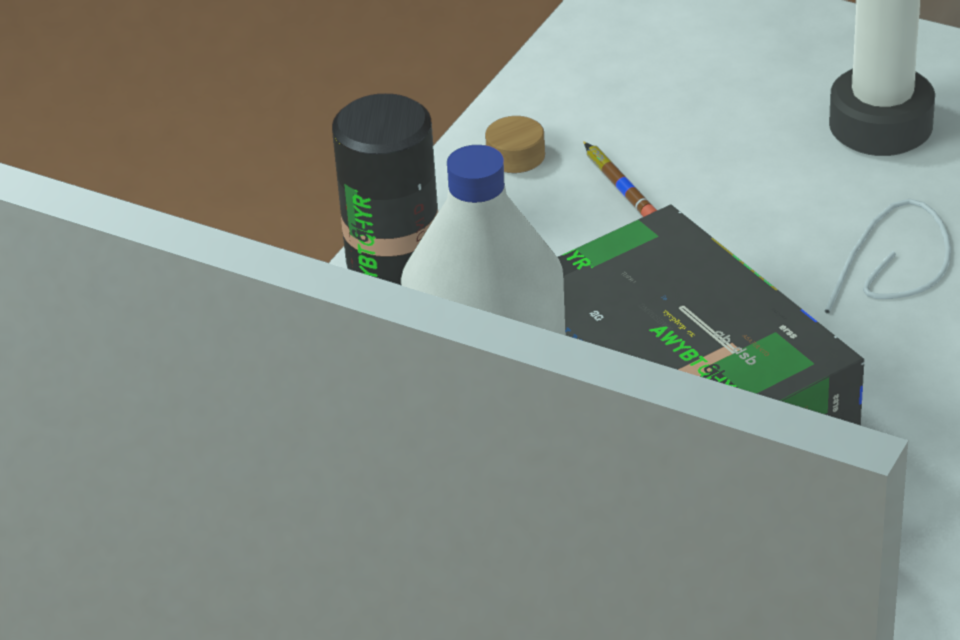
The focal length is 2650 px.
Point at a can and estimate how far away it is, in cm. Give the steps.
Location: (384, 181)
Edge pixels: (339, 193), (435, 186)
Apparent size = √((435 − 339)² + (193 − 186)²) = 96 px
Physical size ≈ 6.4 cm
Depth = focal length × physical size / apparent size = 2650 × 6.4 / 96 = 176.7 cm
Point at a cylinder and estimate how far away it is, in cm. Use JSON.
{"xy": [517, 142], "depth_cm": 189.1}
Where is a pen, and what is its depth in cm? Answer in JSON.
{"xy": [619, 179], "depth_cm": 187.1}
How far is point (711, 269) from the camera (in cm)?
168.5
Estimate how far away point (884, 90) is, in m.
1.872
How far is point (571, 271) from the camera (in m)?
1.691
